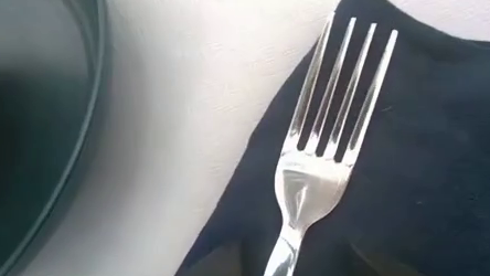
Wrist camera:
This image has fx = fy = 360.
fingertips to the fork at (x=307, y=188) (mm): 20
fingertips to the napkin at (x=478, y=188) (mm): 58
